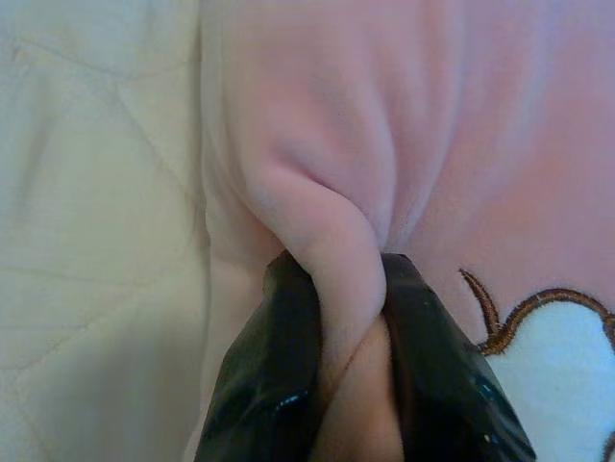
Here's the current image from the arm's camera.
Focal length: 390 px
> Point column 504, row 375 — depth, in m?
Around 0.085 m
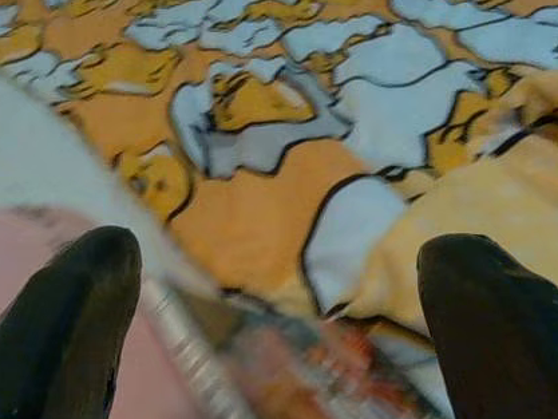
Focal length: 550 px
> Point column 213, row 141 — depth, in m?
Around 0.437 m
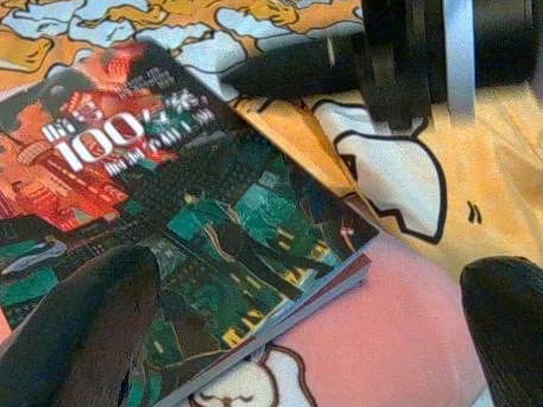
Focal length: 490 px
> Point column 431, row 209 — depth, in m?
Around 0.394 m
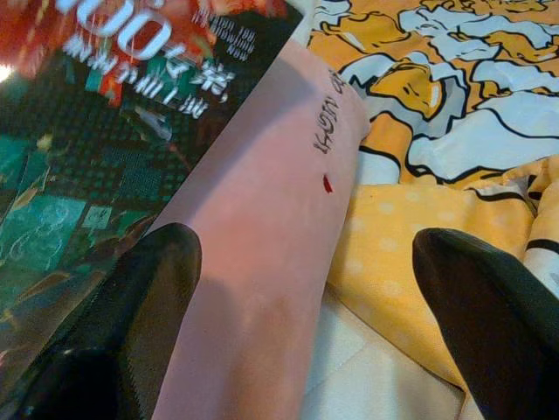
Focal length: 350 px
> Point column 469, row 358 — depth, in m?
Around 0.078 m
